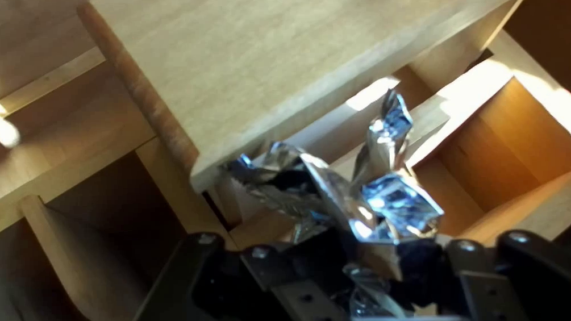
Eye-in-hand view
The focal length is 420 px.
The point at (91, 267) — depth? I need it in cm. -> 23.1 centimeters
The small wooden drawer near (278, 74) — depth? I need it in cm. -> 14.3 centimeters
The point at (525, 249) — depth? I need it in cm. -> 11.7 centimeters
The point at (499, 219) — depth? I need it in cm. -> 27.0 centimeters
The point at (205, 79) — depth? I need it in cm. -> 14.1 centimeters
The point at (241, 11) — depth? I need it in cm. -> 15.3 centimeters
